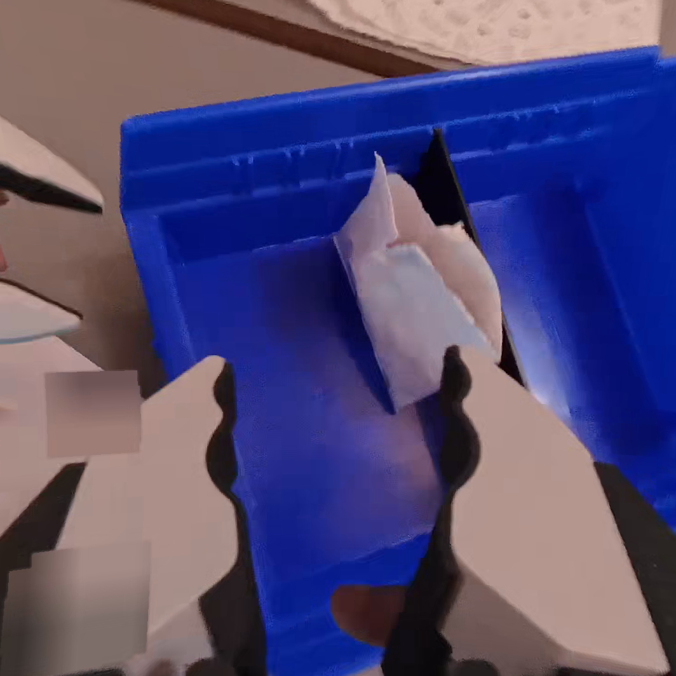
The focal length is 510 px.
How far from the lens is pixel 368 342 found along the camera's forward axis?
0.30 metres

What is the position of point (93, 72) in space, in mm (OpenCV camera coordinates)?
(-144, -151, 330)

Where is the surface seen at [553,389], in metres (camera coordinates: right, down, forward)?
(0.133, 0.035, 0.309)

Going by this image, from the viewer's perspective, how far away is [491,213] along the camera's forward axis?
339mm

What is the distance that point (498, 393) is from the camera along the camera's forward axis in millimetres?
107

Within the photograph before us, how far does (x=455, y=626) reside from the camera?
0.07 m

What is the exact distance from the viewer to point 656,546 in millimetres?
71

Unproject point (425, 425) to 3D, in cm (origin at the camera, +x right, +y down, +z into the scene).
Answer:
(5.2, 5.4, 29.1)

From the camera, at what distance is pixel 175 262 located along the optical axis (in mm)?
291

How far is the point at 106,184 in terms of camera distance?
308 millimetres

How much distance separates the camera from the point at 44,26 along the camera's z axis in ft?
1.09

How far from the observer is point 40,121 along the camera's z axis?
31.4 cm
